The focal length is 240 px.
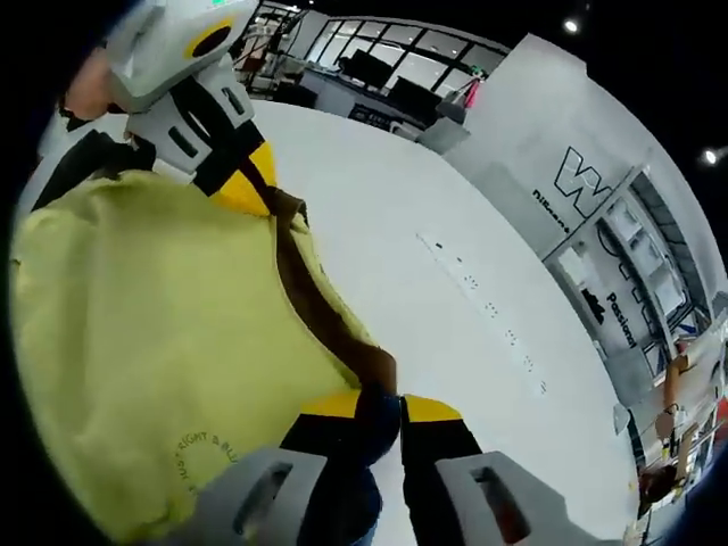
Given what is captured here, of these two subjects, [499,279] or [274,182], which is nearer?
[274,182]

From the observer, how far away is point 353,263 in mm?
187

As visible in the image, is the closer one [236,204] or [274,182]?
[236,204]

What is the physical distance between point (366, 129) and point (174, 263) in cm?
59.7

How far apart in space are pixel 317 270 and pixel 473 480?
13.7 centimetres

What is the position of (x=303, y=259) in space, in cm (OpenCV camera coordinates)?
(-4.8, -1.6, 14.8)

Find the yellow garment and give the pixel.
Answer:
(148, 341)

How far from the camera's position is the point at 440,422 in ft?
0.251

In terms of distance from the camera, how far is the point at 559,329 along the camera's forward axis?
38.2 centimetres

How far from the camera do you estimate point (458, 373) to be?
0.171 meters

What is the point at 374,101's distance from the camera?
1.584 meters

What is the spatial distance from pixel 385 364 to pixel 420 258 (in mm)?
142

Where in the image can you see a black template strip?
[80, 159]

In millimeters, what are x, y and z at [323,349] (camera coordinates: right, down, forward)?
(-30, 36, 127)

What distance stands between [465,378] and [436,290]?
0.087 m

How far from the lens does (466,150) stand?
2.093 m

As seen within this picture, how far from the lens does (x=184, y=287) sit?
3.90 inches

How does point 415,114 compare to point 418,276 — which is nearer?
point 418,276

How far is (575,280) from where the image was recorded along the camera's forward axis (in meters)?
1.345

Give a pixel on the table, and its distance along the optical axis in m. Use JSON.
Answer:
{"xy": [455, 284], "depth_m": 0.248}
